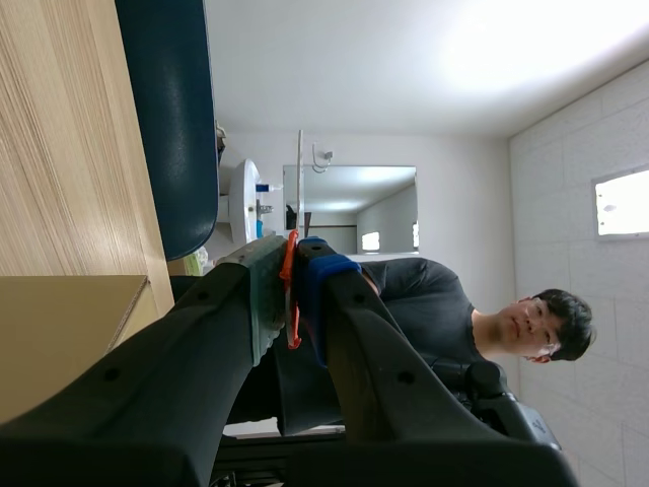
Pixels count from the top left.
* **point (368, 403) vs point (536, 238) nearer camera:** point (368, 403)
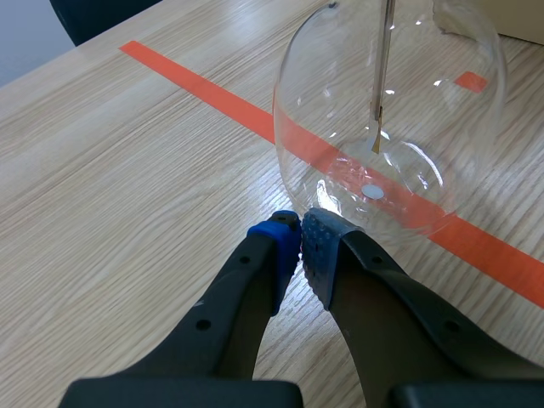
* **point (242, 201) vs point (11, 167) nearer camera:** point (242, 201)
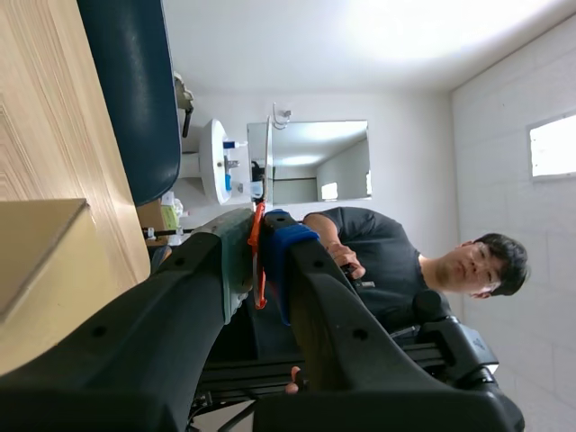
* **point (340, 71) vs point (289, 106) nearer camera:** point (340, 71)
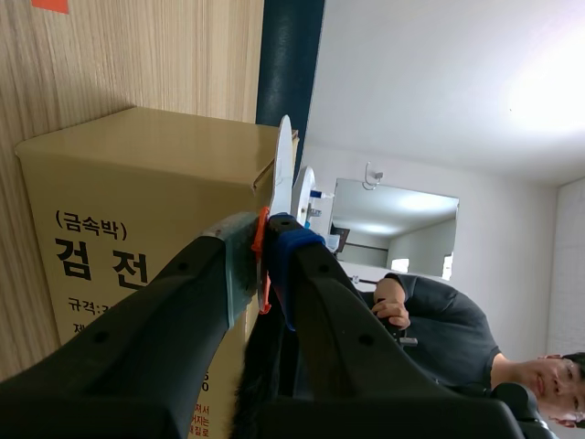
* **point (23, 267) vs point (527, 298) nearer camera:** point (23, 267)
